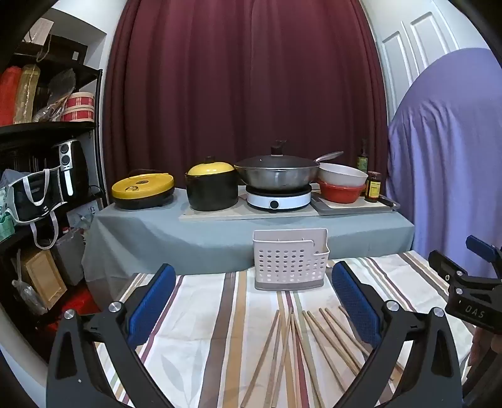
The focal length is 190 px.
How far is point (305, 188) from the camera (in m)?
0.69
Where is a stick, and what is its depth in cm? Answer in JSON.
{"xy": [267, 342], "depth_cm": 31.3}
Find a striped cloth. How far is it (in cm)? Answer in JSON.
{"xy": [201, 351], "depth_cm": 28.6}
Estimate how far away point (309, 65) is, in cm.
83.7
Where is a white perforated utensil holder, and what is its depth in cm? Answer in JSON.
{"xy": [290, 258], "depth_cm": 43.3}
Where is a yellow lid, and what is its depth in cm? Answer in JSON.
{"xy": [141, 186], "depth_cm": 69.4}
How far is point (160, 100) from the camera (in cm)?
88.1
